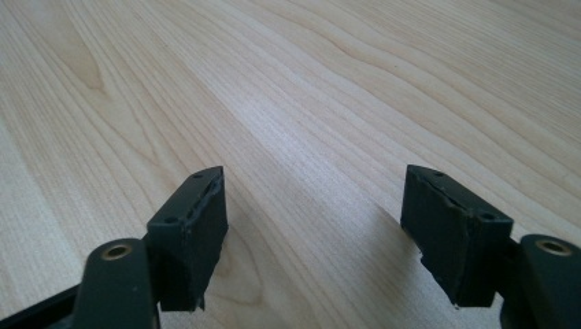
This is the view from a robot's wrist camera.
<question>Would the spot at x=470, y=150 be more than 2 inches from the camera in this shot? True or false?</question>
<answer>True</answer>
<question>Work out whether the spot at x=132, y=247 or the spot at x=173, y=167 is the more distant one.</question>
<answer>The spot at x=173, y=167</answer>
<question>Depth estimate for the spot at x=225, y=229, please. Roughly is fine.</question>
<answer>4 inches</answer>
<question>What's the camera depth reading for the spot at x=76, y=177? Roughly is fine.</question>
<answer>4 inches</answer>
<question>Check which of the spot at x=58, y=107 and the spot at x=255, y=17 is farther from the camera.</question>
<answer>The spot at x=255, y=17</answer>
